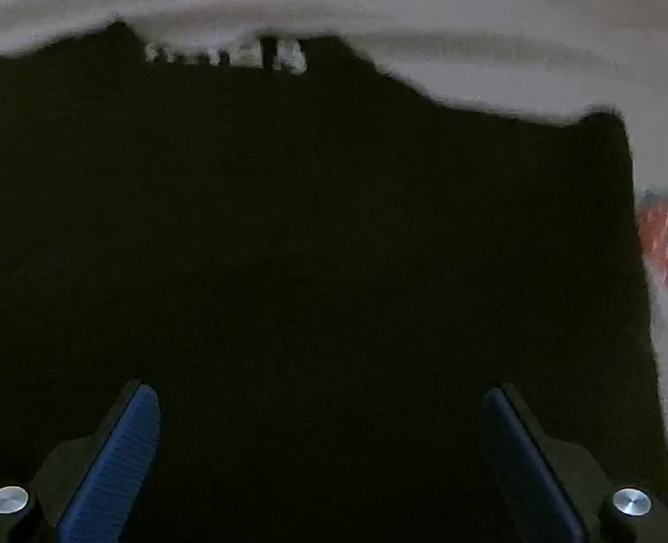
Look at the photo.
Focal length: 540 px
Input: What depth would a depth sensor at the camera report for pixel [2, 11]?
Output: 12.5 in.
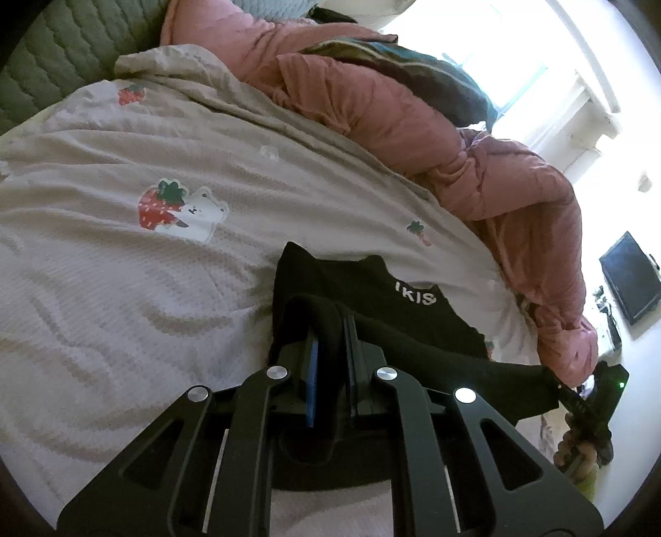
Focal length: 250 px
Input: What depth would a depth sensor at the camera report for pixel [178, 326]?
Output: 6.4 in.
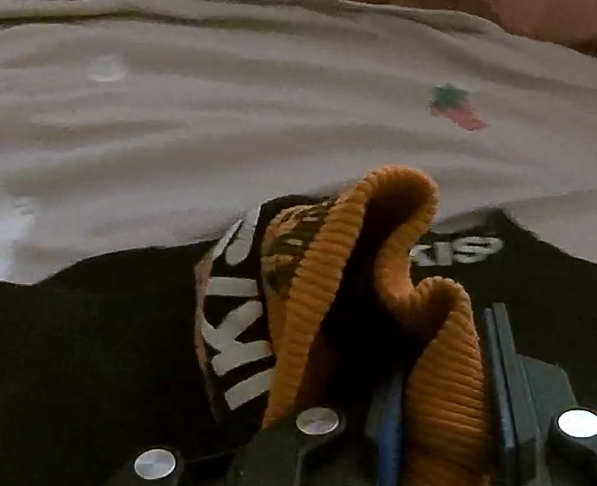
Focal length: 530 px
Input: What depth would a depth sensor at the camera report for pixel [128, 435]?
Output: 9.4 in.
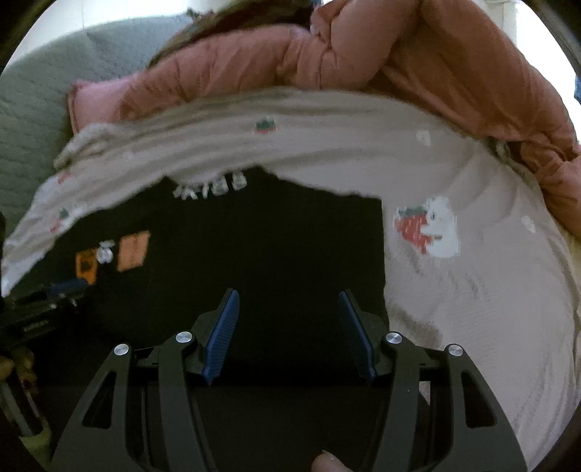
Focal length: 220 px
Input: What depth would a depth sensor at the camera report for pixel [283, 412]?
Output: 4.1 in.
